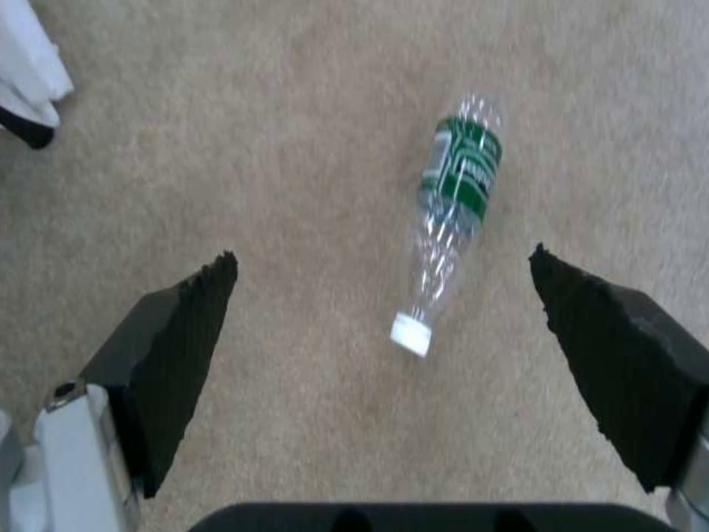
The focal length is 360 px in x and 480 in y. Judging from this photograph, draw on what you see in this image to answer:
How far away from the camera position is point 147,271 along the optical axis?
0.356 meters

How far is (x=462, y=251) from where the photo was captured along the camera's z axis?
0.999ft

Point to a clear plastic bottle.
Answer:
[450, 222]

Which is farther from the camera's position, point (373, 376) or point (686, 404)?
point (373, 376)

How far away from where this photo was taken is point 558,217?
0.344 metres

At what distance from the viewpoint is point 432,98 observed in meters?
0.373

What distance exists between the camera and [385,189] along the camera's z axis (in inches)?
14.08

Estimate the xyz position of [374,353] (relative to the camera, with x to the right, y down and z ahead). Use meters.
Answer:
(0.018, 0.059, 0.330)

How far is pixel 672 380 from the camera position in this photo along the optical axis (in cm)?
7.3

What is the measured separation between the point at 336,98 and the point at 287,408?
236mm

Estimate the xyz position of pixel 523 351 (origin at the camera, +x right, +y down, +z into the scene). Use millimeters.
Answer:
(152, 57, 324)

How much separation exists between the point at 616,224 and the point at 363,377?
0.856 ft

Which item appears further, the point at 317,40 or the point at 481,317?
the point at 317,40

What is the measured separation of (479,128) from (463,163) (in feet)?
0.091

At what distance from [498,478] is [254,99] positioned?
1.181 feet

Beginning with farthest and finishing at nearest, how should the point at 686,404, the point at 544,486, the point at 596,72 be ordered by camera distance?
the point at 596,72, the point at 544,486, the point at 686,404

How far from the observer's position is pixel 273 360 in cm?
33.4

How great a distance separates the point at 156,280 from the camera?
354mm
